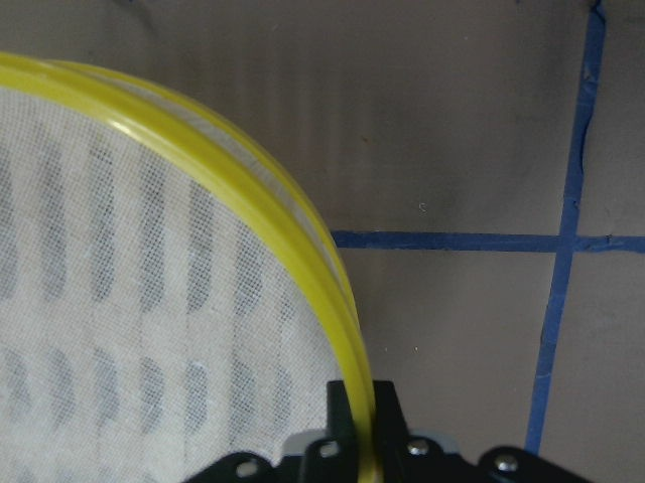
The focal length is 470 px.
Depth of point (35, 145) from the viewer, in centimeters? 13.9cm.
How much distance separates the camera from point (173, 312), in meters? 0.155m.
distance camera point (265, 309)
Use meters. 0.152m.
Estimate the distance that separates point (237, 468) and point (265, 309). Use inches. 2.2in.
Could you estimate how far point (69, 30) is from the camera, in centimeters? 23.2cm.
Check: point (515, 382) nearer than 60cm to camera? Yes.
